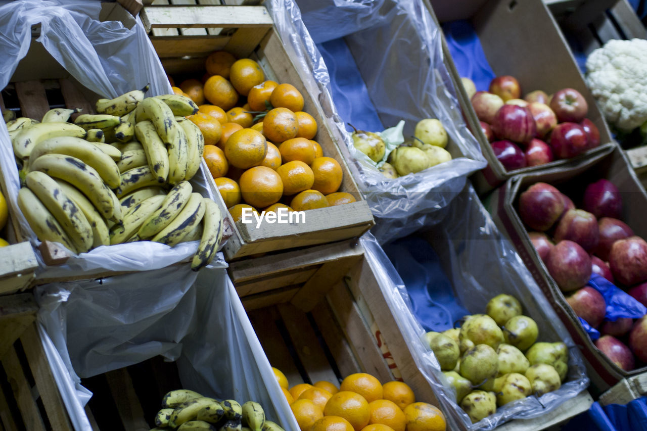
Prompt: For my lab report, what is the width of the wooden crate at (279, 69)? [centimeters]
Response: 28 cm

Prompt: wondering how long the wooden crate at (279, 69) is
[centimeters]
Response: 54 cm

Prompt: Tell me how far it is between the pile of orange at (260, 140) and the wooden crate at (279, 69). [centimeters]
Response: 28 cm

